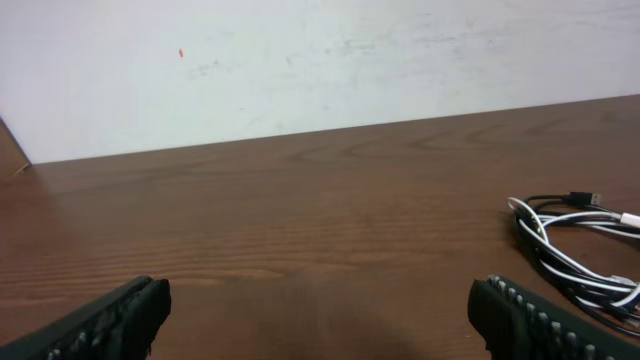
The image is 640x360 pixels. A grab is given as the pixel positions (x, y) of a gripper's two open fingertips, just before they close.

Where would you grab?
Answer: [[567, 192], [591, 213]]

